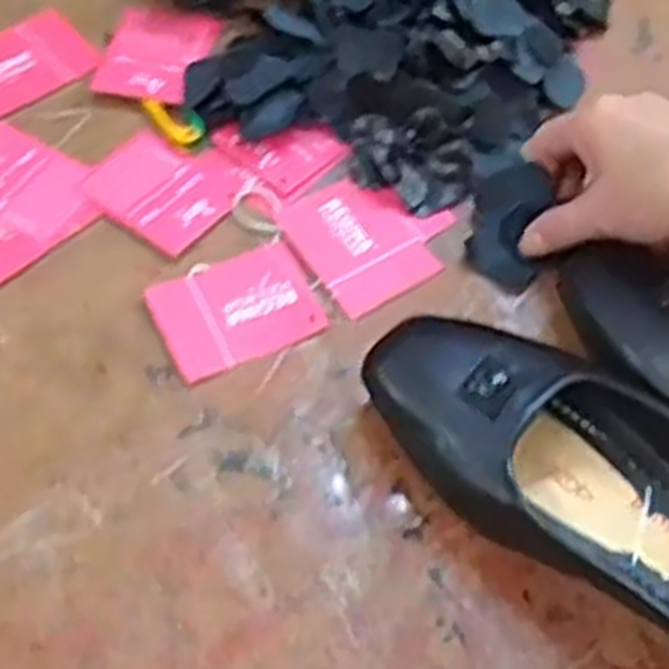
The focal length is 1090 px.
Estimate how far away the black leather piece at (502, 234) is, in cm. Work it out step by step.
Opposite edges: (532, 162), (506, 292)
Physical size ≈ 6.5 cm
Size in the image = sqrt((532 - 506)^2 + (292 - 162)^2) = 133 px
Distance from the camera = focal length * physical size / size in the image = 1090 * 6.5 / 133 = 53.3 cm
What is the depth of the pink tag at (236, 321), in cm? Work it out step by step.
Opposite edges: (163, 339), (309, 284)
Physical size ≈ 7.5 cm
Size in the image = sqrt((309 - 163)^2 + (339 - 284)^2) = 156 px
Distance from the camera = focal length * physical size / size in the image = 1090 * 7.5 / 156 = 52.4 cm
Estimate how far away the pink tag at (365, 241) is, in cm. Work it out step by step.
Opposite edges: (324, 288), (454, 215)
Physical size ≈ 7.5 cm
Size in the image = sqrt((454 - 324)^2 + (288 - 215)^2) = 149 px
Distance from the camera = focal length * physical size / size in the image = 1090 * 7.5 / 149 = 54.9 cm
